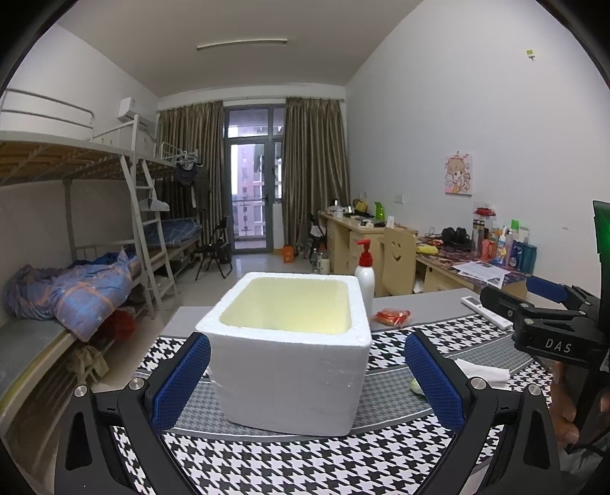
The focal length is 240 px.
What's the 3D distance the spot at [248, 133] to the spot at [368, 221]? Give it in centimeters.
286.1 centimeters

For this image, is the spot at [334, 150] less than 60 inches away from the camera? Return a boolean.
false

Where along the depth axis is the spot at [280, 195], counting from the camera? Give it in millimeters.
3856 millimeters

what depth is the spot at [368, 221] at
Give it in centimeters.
202.5 centimeters

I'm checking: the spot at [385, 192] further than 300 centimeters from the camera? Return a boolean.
false

